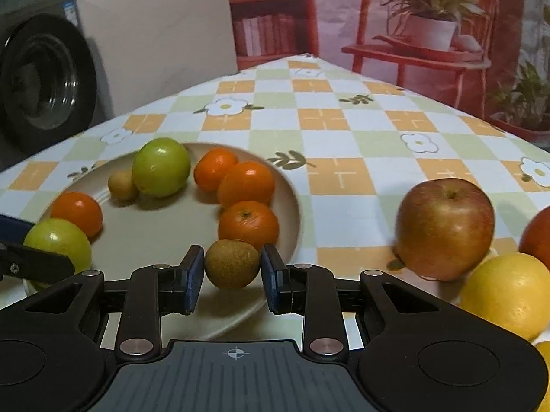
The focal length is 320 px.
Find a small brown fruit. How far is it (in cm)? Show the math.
Position in the image: (232, 263)
Edges: (228, 289), (235, 240)
Span in pixels = sqrt((235 - 228)^2 + (289 - 240)^2) = 49 px
Actual span: about 2.2 cm
Depth = focal length * actual span / span in pixels = 320 * 2.2 / 49 = 14.4 cm
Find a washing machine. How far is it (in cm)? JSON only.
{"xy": [26, 85], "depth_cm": 96.5}
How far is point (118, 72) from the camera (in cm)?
119.8
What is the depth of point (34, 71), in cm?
98.4
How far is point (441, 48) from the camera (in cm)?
67.7
